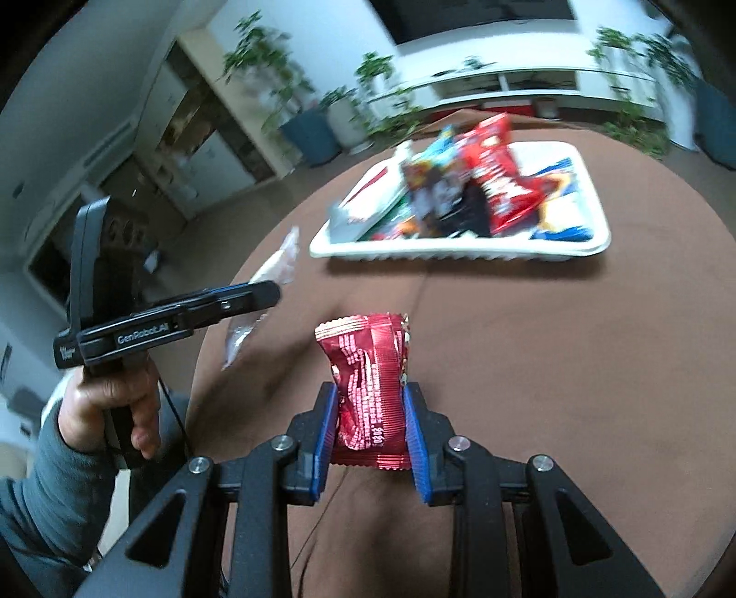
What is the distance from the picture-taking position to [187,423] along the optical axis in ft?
0.798

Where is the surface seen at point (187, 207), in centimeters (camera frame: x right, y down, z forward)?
(-331.7, -202.9, 411.9)

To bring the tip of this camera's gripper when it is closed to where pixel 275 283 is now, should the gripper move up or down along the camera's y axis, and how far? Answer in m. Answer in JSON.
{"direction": "up", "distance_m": 0.059}

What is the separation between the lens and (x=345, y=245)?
25.4 centimetres

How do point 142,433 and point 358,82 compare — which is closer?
point 142,433

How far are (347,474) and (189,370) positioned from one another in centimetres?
180.0

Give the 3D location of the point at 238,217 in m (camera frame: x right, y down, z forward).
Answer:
(-1.404, -1.088, 2.679)

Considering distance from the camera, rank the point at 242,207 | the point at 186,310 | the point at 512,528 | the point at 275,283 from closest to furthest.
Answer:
the point at 512,528 → the point at 186,310 → the point at 275,283 → the point at 242,207

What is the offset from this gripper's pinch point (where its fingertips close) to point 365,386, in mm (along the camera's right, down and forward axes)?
(-2, -11, -26)

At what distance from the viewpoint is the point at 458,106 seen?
1.470 metres

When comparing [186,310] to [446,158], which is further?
[446,158]

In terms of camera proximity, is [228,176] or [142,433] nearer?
[142,433]

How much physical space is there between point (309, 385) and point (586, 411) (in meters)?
0.181

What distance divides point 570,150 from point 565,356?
0.240 meters

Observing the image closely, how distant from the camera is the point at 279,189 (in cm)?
251.8

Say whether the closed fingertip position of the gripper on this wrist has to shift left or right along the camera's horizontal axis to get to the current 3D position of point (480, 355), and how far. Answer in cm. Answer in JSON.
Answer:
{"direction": "right", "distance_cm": 6.5}

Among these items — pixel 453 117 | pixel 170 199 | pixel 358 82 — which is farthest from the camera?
pixel 170 199

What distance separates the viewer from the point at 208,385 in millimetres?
263

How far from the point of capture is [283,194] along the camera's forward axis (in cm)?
233.4

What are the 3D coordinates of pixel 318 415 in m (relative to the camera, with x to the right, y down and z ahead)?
(-0.017, 0.032, 0.088)

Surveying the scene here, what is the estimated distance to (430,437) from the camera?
0.257 feet

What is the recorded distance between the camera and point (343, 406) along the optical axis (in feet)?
0.345

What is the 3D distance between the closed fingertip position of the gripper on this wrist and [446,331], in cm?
7.4

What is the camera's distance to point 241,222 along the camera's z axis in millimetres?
2463

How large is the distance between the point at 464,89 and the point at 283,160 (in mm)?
2052

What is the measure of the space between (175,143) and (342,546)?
4734 millimetres

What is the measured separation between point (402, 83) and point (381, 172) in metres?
1.983
